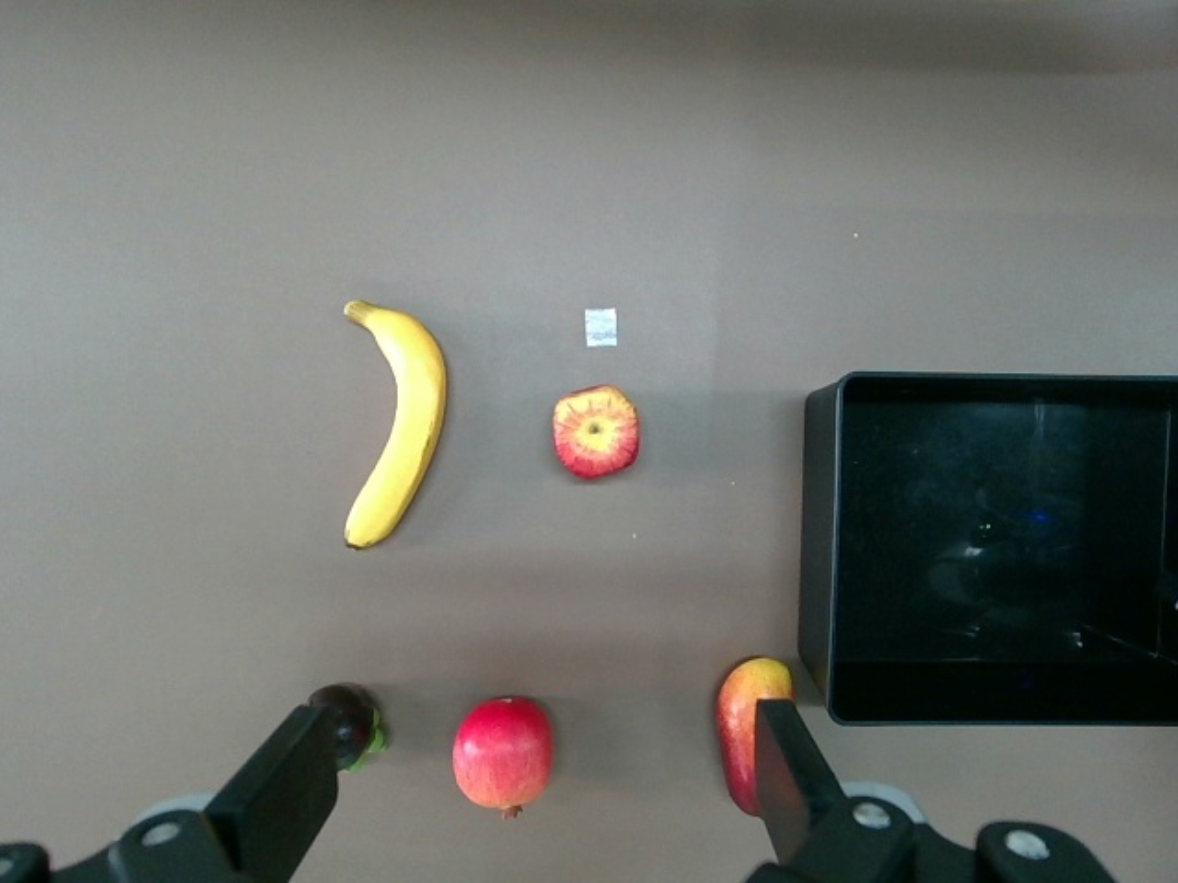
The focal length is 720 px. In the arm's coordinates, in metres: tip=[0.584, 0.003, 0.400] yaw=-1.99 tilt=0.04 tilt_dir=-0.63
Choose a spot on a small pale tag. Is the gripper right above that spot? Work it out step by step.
Small pale tag: pixel (599, 321)
Where the gripper would land: (579, 500)
Gap right in the image ~ 0.019 m
Gap up in the image ~ 0.142 m
Image right, in the arm's axes = (cos(yaw), sin(yaw)) = (cos(-1.99), sin(-1.99)) = (-0.407, -0.913)
Image up, in the arm's axes = (-sin(yaw), cos(yaw)) = (0.913, -0.407)
Move = gap right * image right + gap up * image up = 0.019 * (-0.407, -0.913) + 0.142 * (0.913, -0.407) = (0.122, -0.075) m
Goal = tip + move = (0.584, 0.003) + (0.122, -0.075) = (0.706, -0.072) m
Distance to move = sqrt(0.122**2 + (-0.075)**2) = 0.143 m
Lined up (within 0.02 m)? 0.143 >= 0.02, so no
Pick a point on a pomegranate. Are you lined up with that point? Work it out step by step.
Pomegranate: pixel (505, 734)
Where the gripper would land: (579, 500)
Gap right in the image ~ -0.057 m
Gap up in the image ~ -0.164 m
Image right, in the arm's axes = (cos(yaw), sin(yaw)) = (cos(-1.99), sin(-1.99)) = (-0.407, -0.913)
Image up, in the arm's axes = (-sin(yaw), cos(yaw)) = (0.913, -0.407)
Move = gap right * image right + gap up * image up = -0.057 * (-0.407, -0.913) + (-0.164) * (0.913, -0.407) = (-0.127, 0.119) m
Goal = tip + move = (0.584, 0.003) + (-0.127, 0.119) = (0.457, 0.122) m
Distance to move = sqrt((-0.127)**2 + 0.119**2) = 0.174 m
Lined up (within 0.02 m)? 0.174 >= 0.02, so no
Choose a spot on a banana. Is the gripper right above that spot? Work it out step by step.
Banana: pixel (411, 350)
Where the gripper would land: (579, 500)
Gap right in the image ~ -0.123 m
Gap up in the image ~ 0.119 m
Image right, in the arm's axes = (cos(yaw), sin(yaw)) = (cos(-1.99), sin(-1.99)) = (-0.407, -0.913)
Image up, in the arm's axes = (-sin(yaw), cos(yaw)) = (0.913, -0.407)
Move = gap right * image right + gap up * image up = -0.123 * (-0.407, -0.913) + 0.119 * (0.913, -0.407) = (0.159, 0.064) m
Goal = tip + move = (0.584, 0.003) + (0.159, 0.064) = (0.743, 0.067) m
Distance to move = sqrt(0.159**2 + 0.064**2) = 0.171 m
Lined up (within 0.02 m)? 0.171 >= 0.02, so no
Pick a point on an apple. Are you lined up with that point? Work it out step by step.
Apple: pixel (595, 422)
Where the gripper would land: (579, 500)
Gap right in the image ~ 0.014 m
Gap up in the image ~ 0.063 m
Image right, in the arm's axes = (cos(yaw), sin(yaw)) = (cos(-1.99), sin(-1.99)) = (-0.407, -0.913)
Image up, in the arm's axes = (-sin(yaw), cos(yaw)) = (0.913, -0.407)
Move = gap right * image right + gap up * image up = 0.014 * (-0.407, -0.913) + 0.063 * (0.913, -0.407) = (0.052, -0.038) m
Goal = tip + move = (0.584, 0.003) + (0.052, -0.038) = (0.636, -0.035) m
Distance to move = sqrt(0.052**2 + (-0.038)**2) = 0.064 m
Lined up (within 0.02 m)? 0.064 >= 0.02, so no
